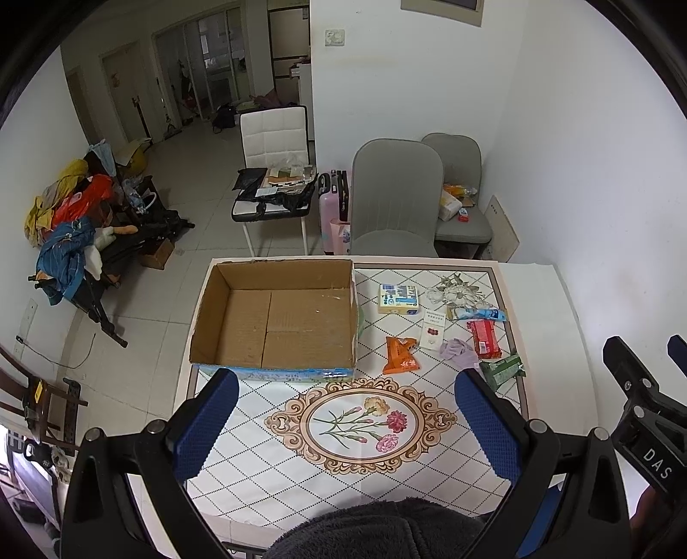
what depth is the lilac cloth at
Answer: Roughly 578 mm.
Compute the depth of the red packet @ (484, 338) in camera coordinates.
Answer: Roughly 572 mm.
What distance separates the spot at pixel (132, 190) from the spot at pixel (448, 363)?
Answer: Roughly 2352 mm.
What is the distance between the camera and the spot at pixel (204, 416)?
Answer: Roughly 79 mm.
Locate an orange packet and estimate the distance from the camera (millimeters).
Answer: (401, 354), 535 mm
